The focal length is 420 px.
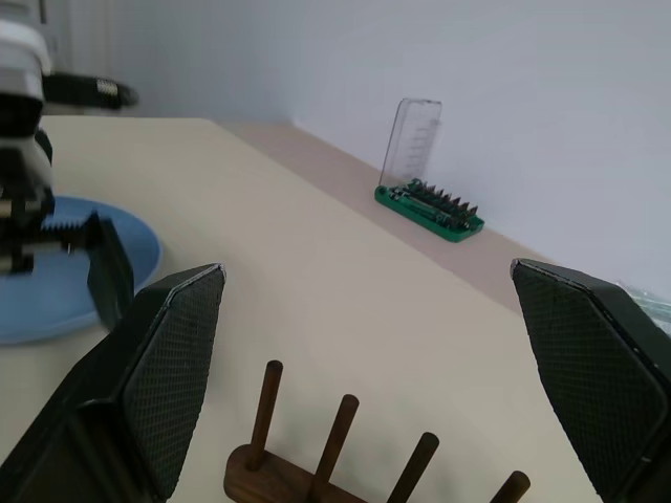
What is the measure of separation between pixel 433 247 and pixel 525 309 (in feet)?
1.559

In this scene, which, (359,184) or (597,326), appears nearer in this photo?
(597,326)

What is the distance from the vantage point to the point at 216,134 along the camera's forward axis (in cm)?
77.6

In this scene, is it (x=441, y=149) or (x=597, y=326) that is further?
(x=441, y=149)

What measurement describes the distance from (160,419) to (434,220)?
22.27 inches

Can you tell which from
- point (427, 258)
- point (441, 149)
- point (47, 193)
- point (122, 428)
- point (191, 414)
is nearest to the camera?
point (122, 428)

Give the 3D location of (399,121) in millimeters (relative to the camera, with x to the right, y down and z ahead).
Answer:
(108, -204, 646)

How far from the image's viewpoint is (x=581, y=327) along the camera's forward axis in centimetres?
7.4

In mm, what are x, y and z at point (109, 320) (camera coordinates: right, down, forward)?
(-109, 34, 203)

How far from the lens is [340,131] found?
81.2 cm

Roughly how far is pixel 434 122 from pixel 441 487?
1.867ft

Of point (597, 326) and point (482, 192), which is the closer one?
point (597, 326)

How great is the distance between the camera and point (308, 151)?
80.3 centimetres

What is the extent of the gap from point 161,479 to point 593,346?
0.075 meters

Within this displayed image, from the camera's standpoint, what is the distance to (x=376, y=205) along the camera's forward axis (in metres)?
0.646

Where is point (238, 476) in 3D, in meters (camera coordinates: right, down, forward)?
(-0.049, 0.120, 0.221)

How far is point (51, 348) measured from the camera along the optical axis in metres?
0.277

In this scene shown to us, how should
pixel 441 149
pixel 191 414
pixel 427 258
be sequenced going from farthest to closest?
pixel 441 149 > pixel 427 258 > pixel 191 414

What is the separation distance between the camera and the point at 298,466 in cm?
23.1

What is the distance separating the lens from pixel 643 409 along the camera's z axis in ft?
0.197

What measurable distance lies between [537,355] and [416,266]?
0.415 metres

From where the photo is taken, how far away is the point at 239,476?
0.726 ft
